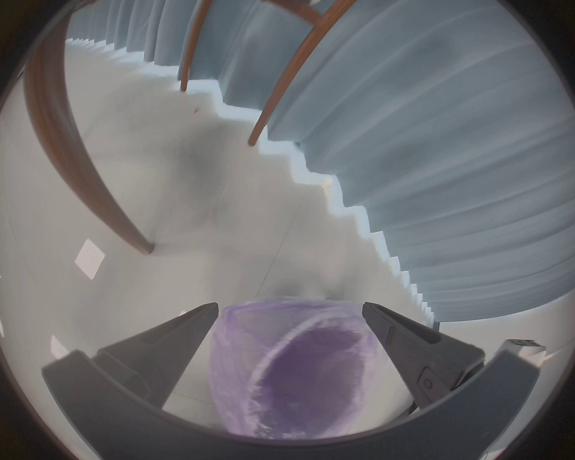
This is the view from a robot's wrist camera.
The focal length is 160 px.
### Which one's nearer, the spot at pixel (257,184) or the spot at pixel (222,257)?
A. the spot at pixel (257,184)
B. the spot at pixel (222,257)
B. the spot at pixel (222,257)

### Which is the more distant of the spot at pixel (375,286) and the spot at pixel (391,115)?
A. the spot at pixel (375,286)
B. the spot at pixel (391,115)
A. the spot at pixel (375,286)

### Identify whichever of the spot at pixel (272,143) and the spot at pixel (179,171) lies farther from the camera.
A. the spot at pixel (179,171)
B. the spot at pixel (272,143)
B. the spot at pixel (272,143)

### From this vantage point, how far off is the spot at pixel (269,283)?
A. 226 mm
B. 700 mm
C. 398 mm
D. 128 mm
C. 398 mm

